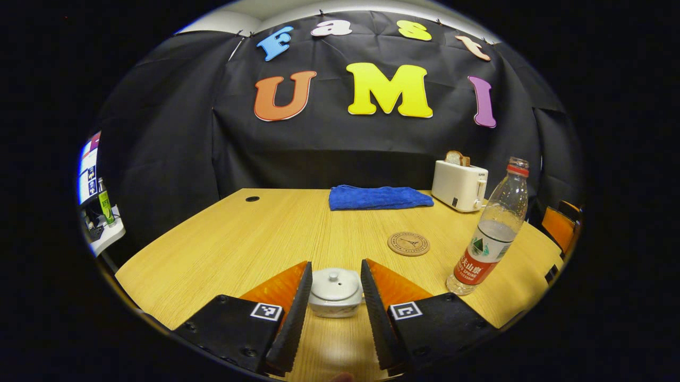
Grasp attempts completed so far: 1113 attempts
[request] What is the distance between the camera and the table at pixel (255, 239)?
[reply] Approx. 296 millimetres.
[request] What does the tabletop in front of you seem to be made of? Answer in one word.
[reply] Wood
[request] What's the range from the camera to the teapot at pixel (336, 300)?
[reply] Approx. 116 millimetres.
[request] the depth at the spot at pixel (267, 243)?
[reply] Approx. 288 millimetres.
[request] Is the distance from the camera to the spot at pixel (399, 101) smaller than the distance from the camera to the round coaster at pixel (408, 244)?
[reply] Nope.
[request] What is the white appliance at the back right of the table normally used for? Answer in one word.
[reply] Toasting
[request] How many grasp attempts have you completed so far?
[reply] I have completed 1113 grasp attempts so far.
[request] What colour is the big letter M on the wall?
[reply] Bright yellow
